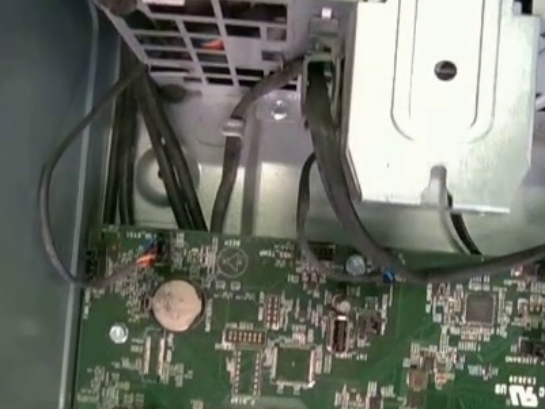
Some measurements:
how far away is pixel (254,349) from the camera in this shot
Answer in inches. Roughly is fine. I'd say 9 inches.
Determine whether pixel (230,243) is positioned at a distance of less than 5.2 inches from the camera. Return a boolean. false
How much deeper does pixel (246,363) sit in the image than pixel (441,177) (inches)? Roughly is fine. That's about 3 inches.
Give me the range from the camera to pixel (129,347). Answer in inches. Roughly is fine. It's roughly 9 inches from the lens.
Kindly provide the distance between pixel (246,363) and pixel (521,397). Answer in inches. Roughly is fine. 4 inches or so.
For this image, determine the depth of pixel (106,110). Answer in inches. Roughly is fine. The depth is 9 inches.
